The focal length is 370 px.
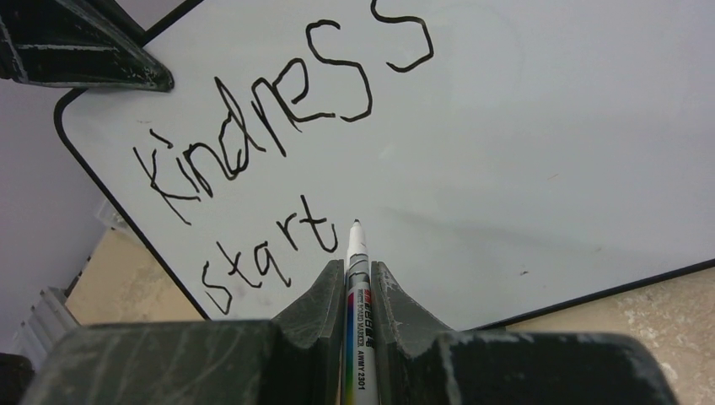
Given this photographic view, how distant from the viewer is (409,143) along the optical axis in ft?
0.760

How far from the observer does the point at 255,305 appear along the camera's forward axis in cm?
30.6

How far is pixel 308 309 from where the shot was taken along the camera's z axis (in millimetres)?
91

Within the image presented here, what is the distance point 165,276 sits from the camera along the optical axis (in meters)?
0.521

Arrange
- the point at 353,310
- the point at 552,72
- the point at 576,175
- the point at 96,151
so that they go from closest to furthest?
the point at 353,310
the point at 552,72
the point at 576,175
the point at 96,151

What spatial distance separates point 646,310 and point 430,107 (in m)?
0.208

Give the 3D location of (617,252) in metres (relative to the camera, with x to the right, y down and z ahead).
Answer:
(0.168, 0.030, 0.239)

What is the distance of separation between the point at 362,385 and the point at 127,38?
24.9cm

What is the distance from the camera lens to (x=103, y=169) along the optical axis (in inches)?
10.82

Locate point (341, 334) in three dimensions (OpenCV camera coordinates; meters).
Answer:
(-0.006, 0.036, 0.104)

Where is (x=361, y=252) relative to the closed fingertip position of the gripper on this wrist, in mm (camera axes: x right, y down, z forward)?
(1, -7, 8)

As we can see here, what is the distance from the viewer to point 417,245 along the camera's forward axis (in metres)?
0.259

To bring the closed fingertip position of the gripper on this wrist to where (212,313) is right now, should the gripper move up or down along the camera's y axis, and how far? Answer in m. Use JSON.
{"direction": "down", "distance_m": 0.066}

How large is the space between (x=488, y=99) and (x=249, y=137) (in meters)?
0.155

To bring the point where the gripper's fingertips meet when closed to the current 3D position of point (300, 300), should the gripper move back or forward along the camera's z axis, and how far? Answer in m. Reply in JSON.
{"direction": "back", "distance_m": 0.052}

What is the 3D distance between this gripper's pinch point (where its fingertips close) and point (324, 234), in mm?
123

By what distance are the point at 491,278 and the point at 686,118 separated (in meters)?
0.147

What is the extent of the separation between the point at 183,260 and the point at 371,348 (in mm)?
252

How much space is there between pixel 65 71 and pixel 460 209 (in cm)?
26.2

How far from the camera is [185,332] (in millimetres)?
34

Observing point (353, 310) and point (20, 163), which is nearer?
point (353, 310)

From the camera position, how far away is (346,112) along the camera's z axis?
0.230 metres

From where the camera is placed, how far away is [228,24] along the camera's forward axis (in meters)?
0.219

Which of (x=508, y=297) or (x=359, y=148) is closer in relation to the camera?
(x=359, y=148)

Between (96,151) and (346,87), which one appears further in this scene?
(96,151)

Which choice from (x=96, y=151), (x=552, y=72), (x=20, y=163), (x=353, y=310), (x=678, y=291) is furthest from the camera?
(x=20, y=163)

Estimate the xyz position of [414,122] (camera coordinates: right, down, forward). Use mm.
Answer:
(31, -53, 226)
